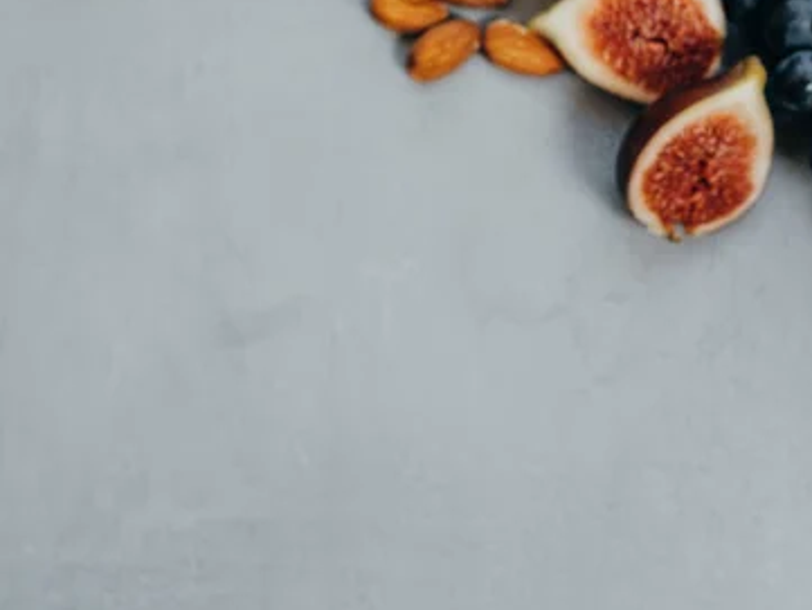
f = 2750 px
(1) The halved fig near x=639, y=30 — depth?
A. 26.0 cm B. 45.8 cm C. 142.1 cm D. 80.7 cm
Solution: D
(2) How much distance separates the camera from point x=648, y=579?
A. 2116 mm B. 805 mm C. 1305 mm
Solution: B
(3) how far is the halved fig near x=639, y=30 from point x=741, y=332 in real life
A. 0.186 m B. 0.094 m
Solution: B
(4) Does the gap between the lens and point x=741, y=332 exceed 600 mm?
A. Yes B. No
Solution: A
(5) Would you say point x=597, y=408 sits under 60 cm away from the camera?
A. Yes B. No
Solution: B
